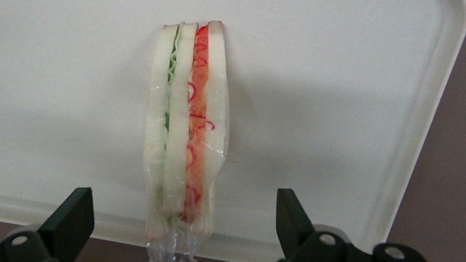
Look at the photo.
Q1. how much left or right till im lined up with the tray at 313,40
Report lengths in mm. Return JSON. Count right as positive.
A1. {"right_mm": 92}

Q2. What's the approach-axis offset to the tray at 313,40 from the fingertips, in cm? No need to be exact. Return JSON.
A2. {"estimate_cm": 9}

